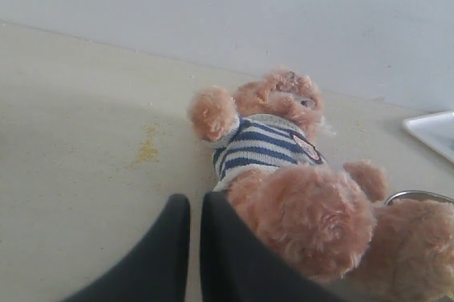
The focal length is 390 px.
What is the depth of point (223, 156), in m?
0.365
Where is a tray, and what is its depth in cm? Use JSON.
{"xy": [433, 128], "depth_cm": 65.1}
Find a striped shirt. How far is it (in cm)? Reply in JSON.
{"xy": [265, 142], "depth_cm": 36.2}
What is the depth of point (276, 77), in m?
0.454
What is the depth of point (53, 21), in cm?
64.3
